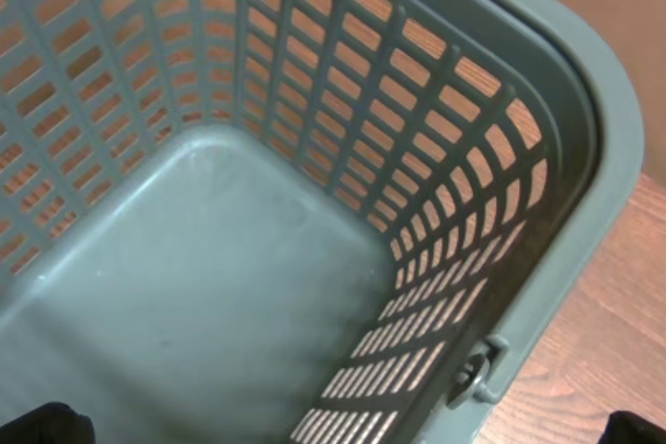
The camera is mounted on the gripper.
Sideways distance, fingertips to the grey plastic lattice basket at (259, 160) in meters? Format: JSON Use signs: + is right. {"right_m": -0.071}
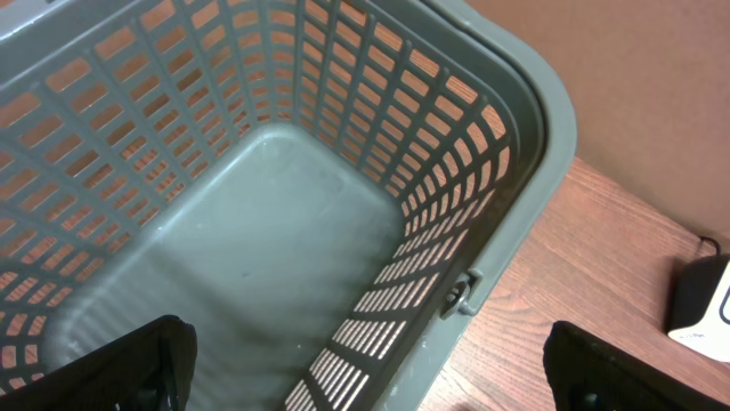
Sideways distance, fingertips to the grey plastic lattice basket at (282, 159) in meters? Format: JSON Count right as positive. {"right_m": -0.106}
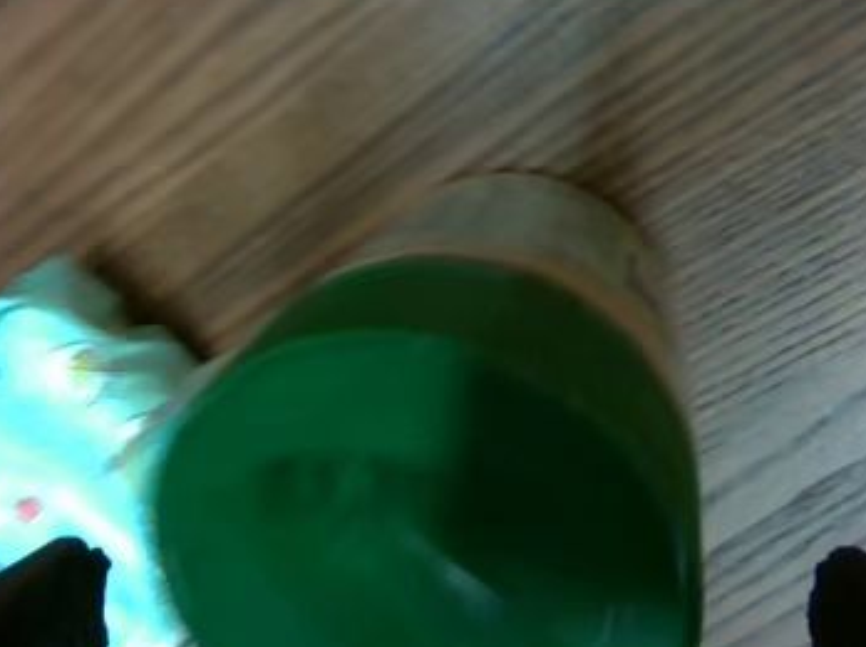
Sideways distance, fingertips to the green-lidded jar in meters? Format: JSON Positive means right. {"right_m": -0.005}
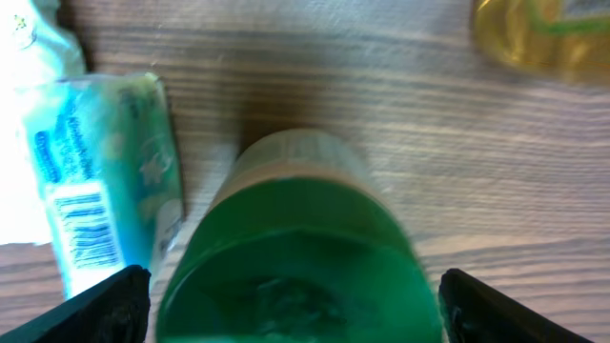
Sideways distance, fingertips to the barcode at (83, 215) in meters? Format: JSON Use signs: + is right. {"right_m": -0.065}
